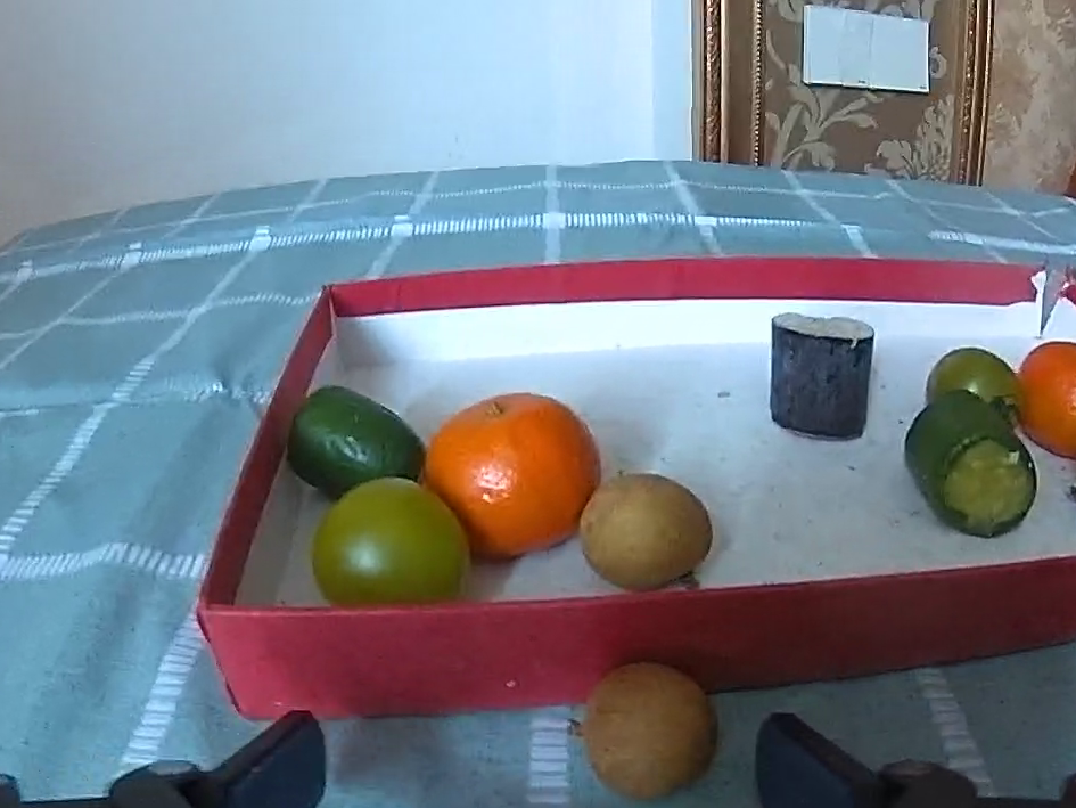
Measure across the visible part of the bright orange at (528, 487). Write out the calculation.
Real size ≈ 4.1 cm
Opposite edges: (470, 406), (566, 539)
Size in pixels = √((566 − 470)² + (539 − 406)²) = 164 px
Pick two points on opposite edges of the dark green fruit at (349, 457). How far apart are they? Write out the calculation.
Real size ≈ 3.1 cm
Opposite edges: (325, 496), (382, 406)
Size in pixels = √((382 − 325)² + (496 − 406)²) = 107 px
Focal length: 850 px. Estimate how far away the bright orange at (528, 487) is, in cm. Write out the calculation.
Depth = focal length × real size / size in pixels = 850 × 4.1 / 164 = 21.2 cm
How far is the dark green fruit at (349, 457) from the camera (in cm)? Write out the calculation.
Depth = focal length × real size / size in pixels = 850 × 3.1 / 107 = 24.6 cm
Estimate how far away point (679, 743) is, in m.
0.150
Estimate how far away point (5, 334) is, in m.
0.399
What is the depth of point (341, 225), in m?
0.490
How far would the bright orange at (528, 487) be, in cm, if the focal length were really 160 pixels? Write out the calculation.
Depth = focal length × real size / size in pixels = 160 × 4.1 / 164 = 4.0 cm
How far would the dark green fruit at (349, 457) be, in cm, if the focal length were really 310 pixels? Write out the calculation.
Depth = focal length × real size / size in pixels = 310 × 3.1 / 107 = 9.0 cm
